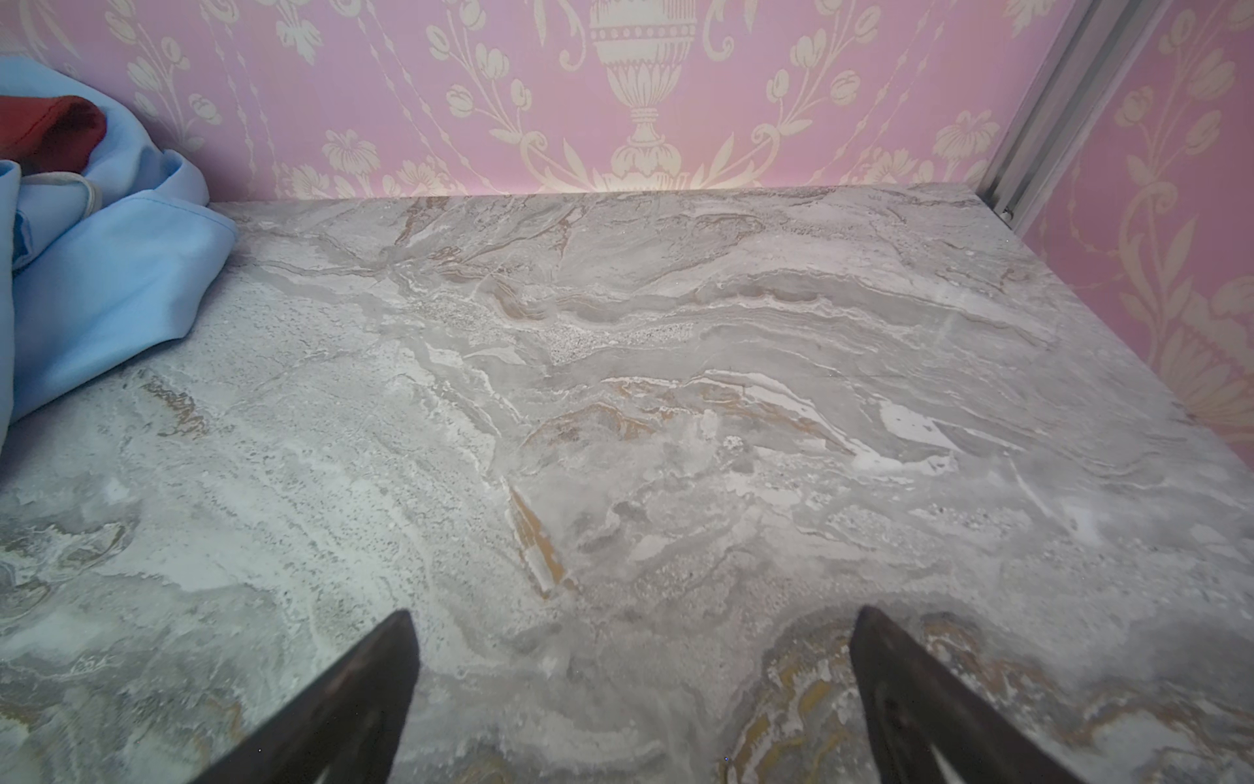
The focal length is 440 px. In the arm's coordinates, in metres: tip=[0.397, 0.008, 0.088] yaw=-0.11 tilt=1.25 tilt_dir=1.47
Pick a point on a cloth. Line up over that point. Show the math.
Cloth: pixel (106, 289)
Spot straight below the gripper: (634, 712)
Gap right in the picture ≈ -0.316 m
Gap up in the picture ≈ 0.199 m
Picture right, in the arm's axes = (cos(yaw), sin(yaw)) = (cos(-0.11), sin(-0.11)) = (0.994, -0.110)
Picture up, in the arm's axes = (-sin(yaw), cos(yaw)) = (0.110, 0.994)
Move = gap right × picture right + gap up × picture up = -0.316 × (0.994, -0.110) + 0.199 × (0.110, 0.994) = (-0.292, 0.233) m
Target = tip + move = (0.397, 0.008) + (-0.292, 0.233) = (0.105, 0.241) m
Distance to move = √((-0.292)² + 0.233²) = 0.374 m
Already lined up (within 0.02 m)? 0.374 ≥ 0.02, so no
